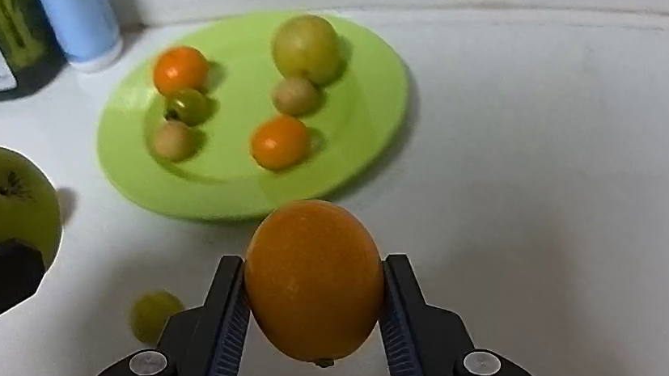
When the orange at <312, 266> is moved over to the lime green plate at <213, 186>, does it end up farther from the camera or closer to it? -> farther
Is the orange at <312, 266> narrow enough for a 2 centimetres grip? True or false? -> False
